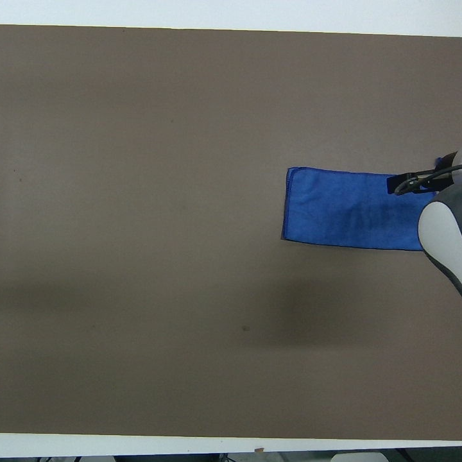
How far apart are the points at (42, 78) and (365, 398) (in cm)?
88.3
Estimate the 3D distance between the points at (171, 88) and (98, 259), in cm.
37.0
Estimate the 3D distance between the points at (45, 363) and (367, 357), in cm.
61.3
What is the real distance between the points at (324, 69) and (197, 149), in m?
0.30
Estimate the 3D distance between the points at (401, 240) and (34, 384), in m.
0.75
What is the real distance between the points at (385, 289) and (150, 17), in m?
0.71
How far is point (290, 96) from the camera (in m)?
0.88
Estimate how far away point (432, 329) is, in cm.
83.8
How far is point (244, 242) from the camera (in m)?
0.85
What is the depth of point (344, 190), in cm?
85.2
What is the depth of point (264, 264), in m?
0.84
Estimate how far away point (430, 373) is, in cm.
83.5
